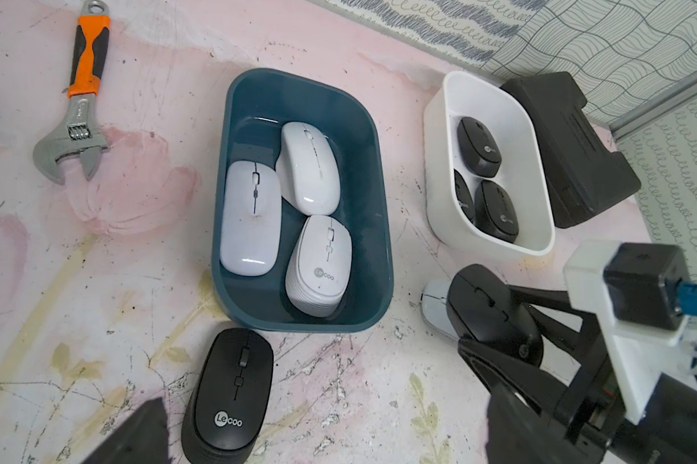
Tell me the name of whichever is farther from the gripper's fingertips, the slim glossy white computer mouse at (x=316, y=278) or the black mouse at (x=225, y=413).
The slim glossy white computer mouse
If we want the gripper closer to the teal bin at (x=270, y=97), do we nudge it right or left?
Left
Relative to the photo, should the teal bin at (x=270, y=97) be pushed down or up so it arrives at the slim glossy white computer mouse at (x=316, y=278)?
Down
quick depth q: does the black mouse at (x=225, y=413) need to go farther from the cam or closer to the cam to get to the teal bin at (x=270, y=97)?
Farther
